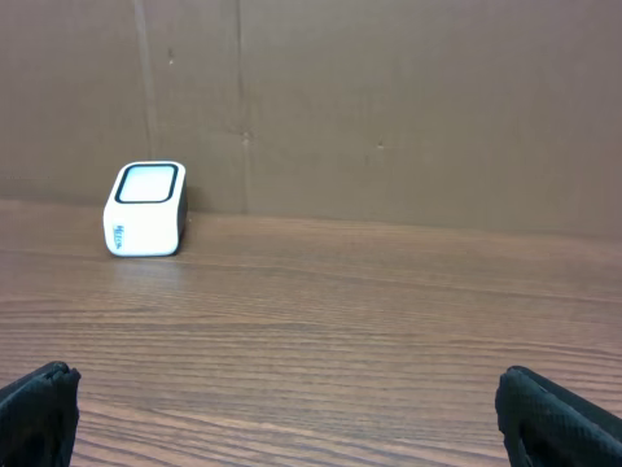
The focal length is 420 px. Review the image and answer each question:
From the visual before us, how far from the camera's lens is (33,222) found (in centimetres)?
60.9

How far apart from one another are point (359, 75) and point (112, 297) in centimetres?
40.6

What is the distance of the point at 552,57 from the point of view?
0.519 meters

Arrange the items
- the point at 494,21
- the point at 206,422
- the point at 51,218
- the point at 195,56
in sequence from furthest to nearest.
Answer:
the point at 51,218
the point at 195,56
the point at 494,21
the point at 206,422

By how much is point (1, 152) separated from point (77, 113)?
16.7cm

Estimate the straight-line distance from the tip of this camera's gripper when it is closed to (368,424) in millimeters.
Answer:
240

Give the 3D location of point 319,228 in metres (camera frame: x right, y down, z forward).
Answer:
(0.012, -0.007, 0.606)

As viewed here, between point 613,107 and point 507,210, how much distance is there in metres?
0.176

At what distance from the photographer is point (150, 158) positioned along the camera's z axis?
0.638m

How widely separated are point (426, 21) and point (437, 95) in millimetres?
90

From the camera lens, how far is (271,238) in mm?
576

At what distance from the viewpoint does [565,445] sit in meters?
0.075

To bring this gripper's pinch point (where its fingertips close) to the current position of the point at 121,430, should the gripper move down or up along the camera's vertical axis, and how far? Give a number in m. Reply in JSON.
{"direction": "down", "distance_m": 0.106}

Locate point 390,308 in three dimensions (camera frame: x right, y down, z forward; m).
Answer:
(0.082, 0.077, 0.437)

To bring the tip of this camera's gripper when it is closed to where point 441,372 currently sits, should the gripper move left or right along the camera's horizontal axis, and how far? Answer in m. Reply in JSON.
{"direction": "right", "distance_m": 0.112}

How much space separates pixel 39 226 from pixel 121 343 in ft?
1.088

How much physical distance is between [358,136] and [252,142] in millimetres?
153

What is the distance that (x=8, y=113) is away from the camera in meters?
0.639

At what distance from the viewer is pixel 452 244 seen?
57.2cm

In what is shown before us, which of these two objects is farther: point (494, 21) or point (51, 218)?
point (51, 218)

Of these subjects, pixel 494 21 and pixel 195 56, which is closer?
pixel 494 21

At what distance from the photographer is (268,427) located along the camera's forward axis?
0.301m

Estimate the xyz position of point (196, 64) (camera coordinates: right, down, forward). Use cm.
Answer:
(-15.8, -23.3, 57.1)

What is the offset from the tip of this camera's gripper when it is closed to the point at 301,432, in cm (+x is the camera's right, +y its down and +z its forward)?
(-0.4, 10.6, 20.2)

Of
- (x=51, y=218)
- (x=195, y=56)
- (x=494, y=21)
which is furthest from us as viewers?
(x=51, y=218)

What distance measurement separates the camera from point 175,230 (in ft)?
1.671

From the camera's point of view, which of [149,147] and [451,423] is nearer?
[451,423]
